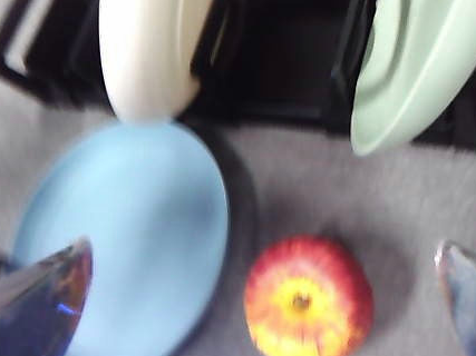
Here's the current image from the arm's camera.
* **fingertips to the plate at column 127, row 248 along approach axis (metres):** 0.220
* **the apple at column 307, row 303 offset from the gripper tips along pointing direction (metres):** 0.099
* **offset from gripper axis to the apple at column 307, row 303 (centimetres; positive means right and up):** (+2.0, -9.2)
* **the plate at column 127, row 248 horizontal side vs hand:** left
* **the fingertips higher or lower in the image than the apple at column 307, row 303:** higher
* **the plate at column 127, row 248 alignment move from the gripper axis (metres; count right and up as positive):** (-0.108, -0.133)
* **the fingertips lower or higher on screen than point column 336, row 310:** higher
